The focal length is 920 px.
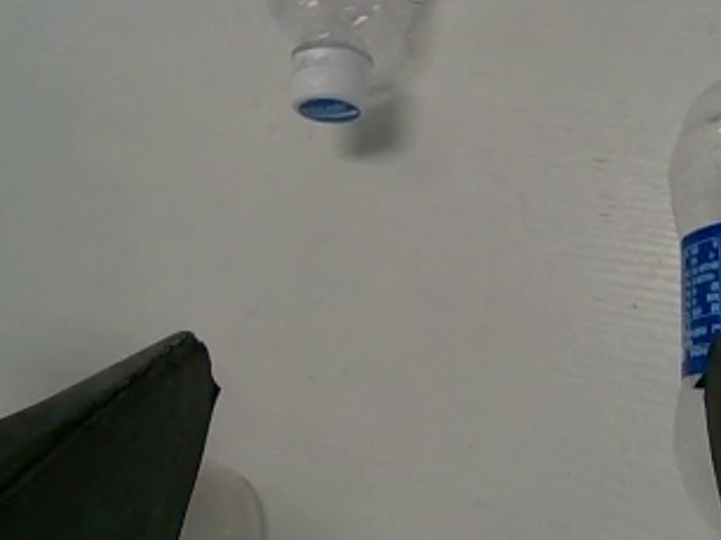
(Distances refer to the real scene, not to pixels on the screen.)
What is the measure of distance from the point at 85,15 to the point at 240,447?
0.932ft

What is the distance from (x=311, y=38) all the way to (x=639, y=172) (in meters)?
0.144

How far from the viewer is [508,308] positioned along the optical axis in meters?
0.341

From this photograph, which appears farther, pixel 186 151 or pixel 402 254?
pixel 186 151

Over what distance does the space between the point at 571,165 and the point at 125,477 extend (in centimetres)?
25.3

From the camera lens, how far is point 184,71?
0.484m

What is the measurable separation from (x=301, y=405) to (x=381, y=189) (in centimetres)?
9.6

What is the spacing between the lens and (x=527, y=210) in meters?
0.346

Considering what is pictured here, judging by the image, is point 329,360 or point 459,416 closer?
point 459,416

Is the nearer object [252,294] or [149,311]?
[252,294]

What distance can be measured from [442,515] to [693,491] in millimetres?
102

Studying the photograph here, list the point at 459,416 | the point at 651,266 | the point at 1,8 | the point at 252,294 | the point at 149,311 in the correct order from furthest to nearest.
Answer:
the point at 1,8 > the point at 149,311 > the point at 252,294 > the point at 459,416 > the point at 651,266

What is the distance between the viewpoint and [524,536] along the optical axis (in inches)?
12.43

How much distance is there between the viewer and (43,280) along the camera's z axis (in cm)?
50.9

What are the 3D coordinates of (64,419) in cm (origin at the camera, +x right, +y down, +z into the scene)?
(-3.3, 1.7, 11.0)

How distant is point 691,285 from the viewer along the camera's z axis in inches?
9.90

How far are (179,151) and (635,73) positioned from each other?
23.5 centimetres

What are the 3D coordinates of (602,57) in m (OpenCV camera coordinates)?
(0.093, -0.082, 0.342)

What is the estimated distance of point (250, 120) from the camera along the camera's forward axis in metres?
0.447

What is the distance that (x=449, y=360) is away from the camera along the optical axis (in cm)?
35.1

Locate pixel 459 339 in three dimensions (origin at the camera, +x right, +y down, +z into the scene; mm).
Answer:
(38, 26, 351)

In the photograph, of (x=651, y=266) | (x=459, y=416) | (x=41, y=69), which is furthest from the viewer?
(x=41, y=69)

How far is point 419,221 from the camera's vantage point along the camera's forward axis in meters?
0.375
